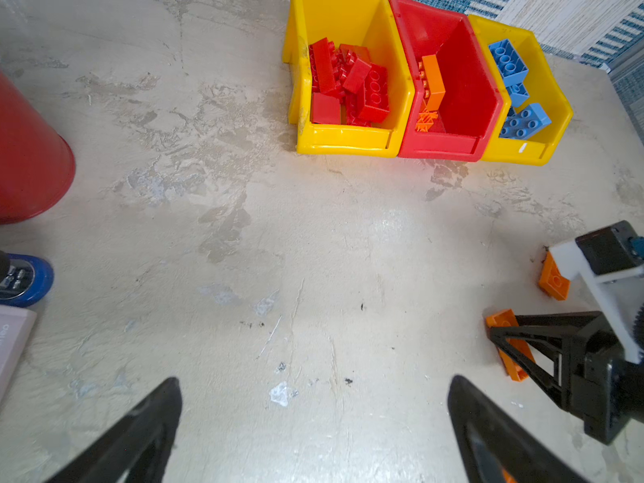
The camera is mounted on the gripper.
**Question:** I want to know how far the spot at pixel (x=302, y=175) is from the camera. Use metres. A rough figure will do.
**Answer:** 0.30 m

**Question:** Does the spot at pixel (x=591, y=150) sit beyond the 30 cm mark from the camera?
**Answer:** yes

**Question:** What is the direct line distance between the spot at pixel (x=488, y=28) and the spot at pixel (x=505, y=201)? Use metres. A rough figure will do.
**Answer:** 0.22 m

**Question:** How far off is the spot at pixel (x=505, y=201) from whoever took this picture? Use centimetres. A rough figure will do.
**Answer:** 38 cm

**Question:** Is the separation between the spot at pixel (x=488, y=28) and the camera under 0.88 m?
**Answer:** yes

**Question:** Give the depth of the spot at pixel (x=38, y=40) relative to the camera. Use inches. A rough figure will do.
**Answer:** 10 in

